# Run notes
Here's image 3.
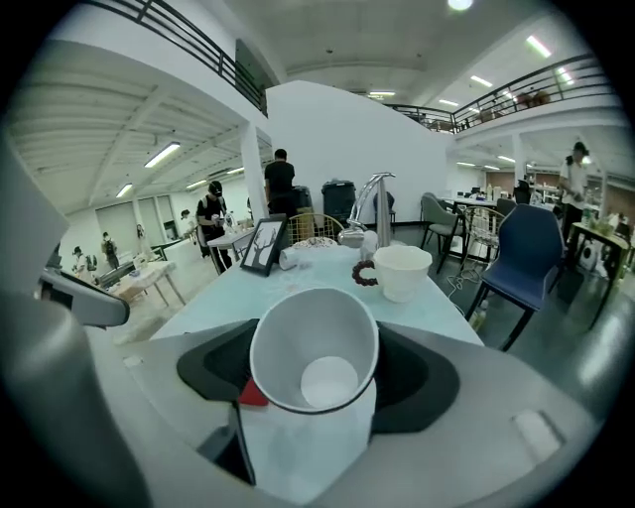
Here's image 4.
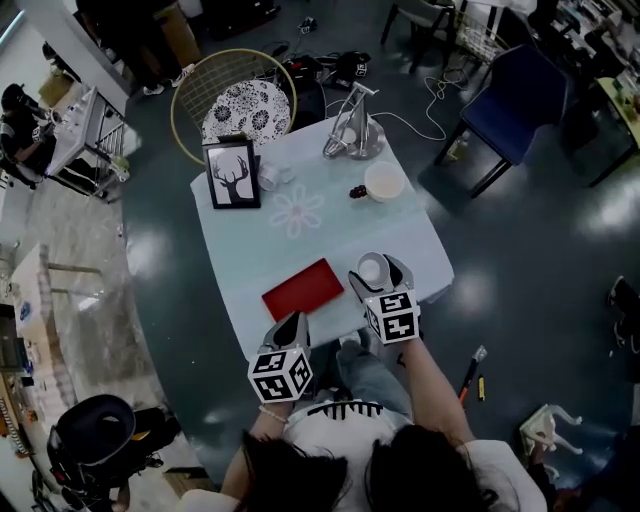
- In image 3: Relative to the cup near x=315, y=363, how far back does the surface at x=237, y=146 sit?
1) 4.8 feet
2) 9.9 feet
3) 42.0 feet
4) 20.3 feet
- 2
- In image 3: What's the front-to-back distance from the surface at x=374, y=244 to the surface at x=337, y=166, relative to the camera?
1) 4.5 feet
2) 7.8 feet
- 2
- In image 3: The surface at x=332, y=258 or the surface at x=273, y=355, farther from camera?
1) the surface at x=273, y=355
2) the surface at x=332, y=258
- 2
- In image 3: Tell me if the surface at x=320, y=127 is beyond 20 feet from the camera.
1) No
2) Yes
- 1
